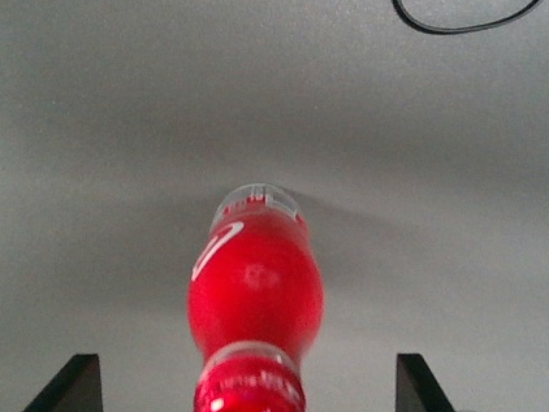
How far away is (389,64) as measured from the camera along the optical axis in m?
0.272

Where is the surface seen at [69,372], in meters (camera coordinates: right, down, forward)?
(-0.052, 0.042, 0.128)

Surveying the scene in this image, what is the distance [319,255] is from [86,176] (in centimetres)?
14.0

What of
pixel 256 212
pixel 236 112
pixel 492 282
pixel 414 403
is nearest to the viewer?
pixel 414 403

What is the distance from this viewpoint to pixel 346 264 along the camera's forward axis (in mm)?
297

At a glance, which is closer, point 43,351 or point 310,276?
point 310,276

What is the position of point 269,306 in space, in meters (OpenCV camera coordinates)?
(-0.001, 0.032, 0.164)

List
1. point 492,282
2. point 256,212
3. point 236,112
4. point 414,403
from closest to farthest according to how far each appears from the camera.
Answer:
point 414,403, point 256,212, point 236,112, point 492,282

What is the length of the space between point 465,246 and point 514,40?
0.391 ft

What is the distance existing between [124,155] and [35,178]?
52mm

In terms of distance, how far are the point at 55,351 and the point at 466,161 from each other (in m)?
0.268

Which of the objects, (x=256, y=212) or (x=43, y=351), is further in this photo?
(x=43, y=351)

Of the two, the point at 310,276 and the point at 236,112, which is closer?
the point at 310,276

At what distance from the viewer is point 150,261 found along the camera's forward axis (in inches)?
11.52

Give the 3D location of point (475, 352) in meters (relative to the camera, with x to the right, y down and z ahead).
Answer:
(0.125, 0.091, 0.313)

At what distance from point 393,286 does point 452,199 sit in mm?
62

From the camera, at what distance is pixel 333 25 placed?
26.7 centimetres

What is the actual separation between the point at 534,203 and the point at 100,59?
0.850ft

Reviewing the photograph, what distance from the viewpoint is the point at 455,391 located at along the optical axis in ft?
1.044

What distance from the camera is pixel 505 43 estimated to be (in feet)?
0.892

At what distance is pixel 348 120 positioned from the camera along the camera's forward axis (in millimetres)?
278

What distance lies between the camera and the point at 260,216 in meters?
0.212

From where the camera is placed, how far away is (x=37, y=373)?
306 mm
